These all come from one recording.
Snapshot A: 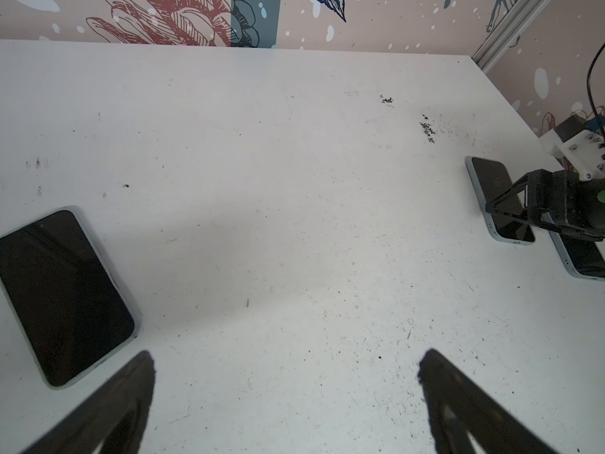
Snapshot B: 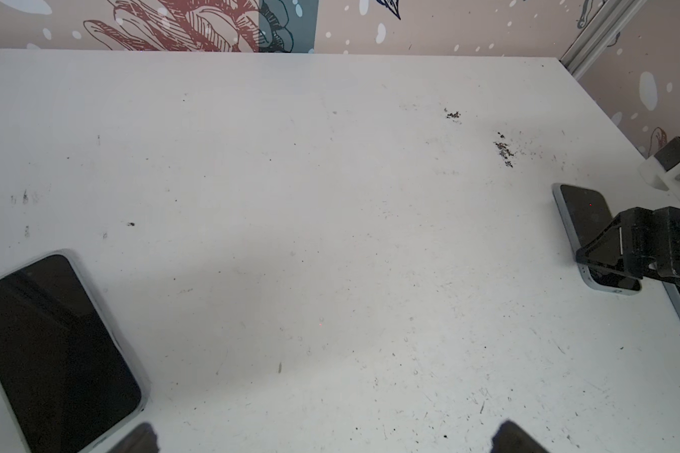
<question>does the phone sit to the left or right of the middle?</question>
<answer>left</answer>
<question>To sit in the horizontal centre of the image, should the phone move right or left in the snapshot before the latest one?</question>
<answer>right</answer>
